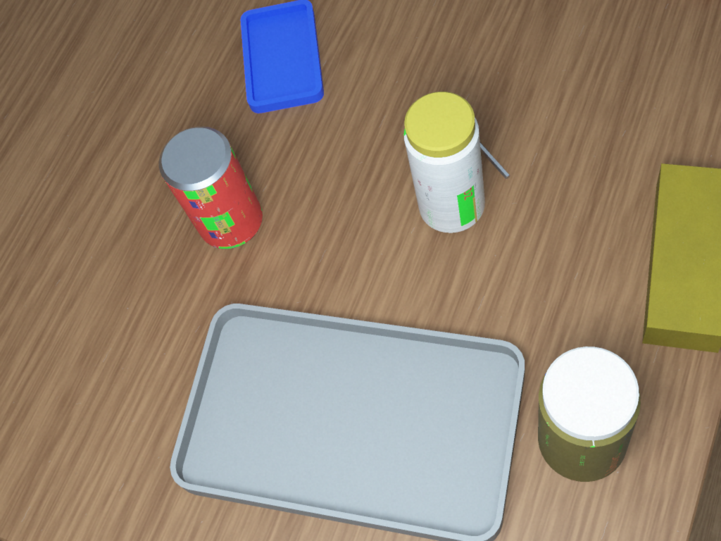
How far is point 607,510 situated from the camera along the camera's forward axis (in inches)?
31.64

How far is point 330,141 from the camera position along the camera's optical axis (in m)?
1.00

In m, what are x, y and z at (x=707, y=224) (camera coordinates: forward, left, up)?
(0.855, -0.300, 0.040)

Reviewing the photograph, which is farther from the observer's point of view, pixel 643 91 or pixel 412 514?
pixel 643 91

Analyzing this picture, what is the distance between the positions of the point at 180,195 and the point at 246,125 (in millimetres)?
178

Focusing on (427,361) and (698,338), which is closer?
(698,338)

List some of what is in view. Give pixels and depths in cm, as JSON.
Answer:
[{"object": "can", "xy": [211, 187], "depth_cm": 86.0}, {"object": "tray", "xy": [353, 422], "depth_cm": 86.6}]

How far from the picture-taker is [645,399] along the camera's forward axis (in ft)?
2.75

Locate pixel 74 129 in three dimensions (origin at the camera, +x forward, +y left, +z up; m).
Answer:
(1.056, 0.305, 0.151)

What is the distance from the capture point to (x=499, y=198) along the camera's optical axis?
3.088 feet

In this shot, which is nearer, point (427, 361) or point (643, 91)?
point (427, 361)

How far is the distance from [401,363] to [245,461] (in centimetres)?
16.2

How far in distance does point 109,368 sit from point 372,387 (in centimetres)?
25.2

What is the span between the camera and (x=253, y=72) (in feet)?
3.44

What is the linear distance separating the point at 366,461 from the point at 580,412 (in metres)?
0.22

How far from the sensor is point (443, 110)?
817 mm

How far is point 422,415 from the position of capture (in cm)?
85.8

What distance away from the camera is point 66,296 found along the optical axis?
0.97 metres
